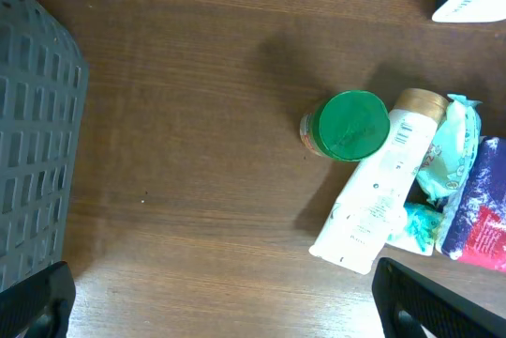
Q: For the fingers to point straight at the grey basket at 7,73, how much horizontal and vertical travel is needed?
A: left: 154 millimetres, up: 39 millimetres
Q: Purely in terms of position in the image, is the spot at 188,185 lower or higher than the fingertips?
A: higher
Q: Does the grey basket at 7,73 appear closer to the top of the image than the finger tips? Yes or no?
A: yes
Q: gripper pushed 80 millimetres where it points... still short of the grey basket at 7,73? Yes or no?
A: yes
